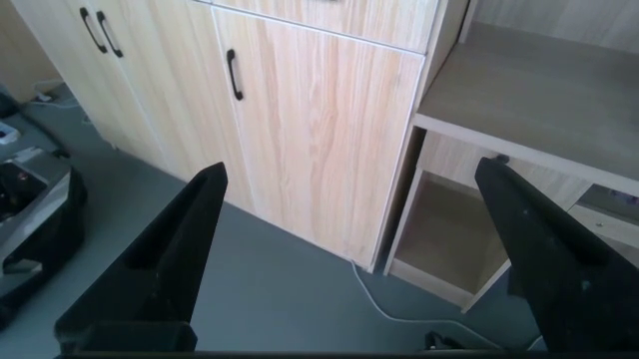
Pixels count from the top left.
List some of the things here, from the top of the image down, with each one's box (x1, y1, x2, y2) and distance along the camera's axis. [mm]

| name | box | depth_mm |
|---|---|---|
| light wooden cabinet | [14, 0, 167, 169] | 964 |
| light wooden cabinet | [90, 0, 254, 212] | 830 |
| light wooden cabinet | [215, 9, 422, 267] | 730 |

